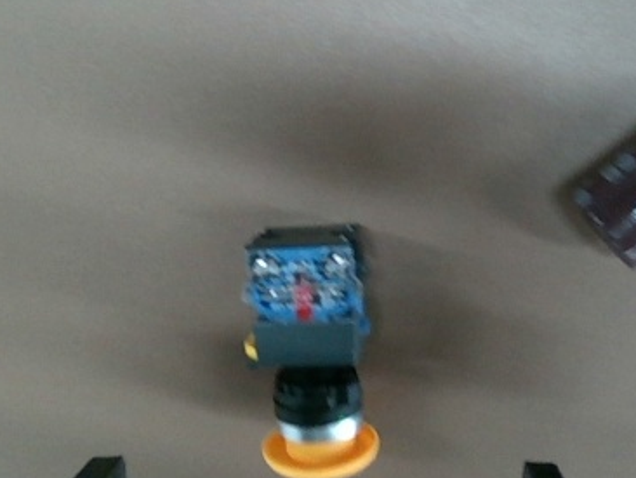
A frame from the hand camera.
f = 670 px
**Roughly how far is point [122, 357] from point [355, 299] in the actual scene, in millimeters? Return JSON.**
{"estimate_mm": 99}

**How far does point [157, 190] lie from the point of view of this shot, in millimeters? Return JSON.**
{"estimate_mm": 234}

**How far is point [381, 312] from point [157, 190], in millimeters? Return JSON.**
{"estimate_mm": 87}

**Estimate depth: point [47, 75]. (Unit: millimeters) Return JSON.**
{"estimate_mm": 229}

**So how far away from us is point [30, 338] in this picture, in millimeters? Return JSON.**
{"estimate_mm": 257}

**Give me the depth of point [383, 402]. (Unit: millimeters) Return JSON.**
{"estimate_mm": 243}

